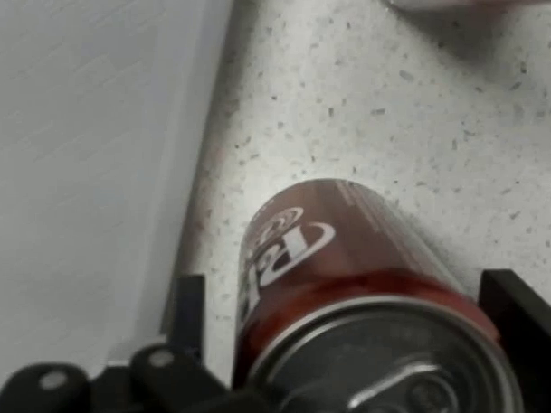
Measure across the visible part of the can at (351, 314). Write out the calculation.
True span ≈ 4.9 cm
Opposite edges: (238, 317), (480, 311)
Span in the image = √((480 - 238)² + (317 - 311)²) = 242 px
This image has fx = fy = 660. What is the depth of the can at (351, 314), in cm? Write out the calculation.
Distance from the camera = focal length × true span / span in the image = 660 × 4.9 / 242 = 13.4 cm
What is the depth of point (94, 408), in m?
0.114
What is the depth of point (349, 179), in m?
0.217
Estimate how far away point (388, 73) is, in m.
0.207
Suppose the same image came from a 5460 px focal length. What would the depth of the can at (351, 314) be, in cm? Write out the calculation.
Distance from the camera = focal length × true span / span in the image = 5460 × 4.9 / 242 = 110.6 cm
